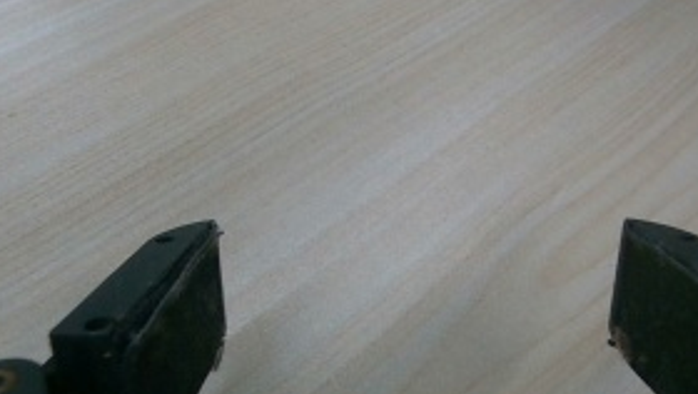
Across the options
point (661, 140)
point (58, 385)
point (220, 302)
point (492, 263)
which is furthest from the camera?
point (661, 140)

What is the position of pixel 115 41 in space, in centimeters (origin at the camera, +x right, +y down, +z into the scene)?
(-6.6, -4.4, 15.8)

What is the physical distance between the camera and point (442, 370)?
118mm

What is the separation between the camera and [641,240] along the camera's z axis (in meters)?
0.082

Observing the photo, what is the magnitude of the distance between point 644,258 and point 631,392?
53 mm

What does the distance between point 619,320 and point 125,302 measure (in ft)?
0.256

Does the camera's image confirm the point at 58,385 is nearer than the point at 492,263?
Yes

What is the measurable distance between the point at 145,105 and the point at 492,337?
0.107m

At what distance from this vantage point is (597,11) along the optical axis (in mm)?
177

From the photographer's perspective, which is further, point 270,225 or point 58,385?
point 270,225

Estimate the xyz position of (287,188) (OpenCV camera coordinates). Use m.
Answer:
(-0.015, -0.002, 0.138)

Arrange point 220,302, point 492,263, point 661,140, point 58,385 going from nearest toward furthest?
1. point 58,385
2. point 220,302
3. point 492,263
4. point 661,140

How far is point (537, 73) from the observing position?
162 millimetres

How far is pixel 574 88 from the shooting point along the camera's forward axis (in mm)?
160

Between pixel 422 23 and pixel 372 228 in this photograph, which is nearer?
pixel 372 228

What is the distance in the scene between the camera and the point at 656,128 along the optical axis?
0.155m

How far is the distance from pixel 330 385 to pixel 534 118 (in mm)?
93

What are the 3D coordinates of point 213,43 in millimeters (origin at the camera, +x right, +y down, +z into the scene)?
(-39, -44, 160)

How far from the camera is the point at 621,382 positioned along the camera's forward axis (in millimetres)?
118

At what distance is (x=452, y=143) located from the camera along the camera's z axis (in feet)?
0.484

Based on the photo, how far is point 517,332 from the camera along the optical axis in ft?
0.403

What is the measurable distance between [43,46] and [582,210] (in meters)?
0.154

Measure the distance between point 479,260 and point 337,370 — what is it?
0.142ft
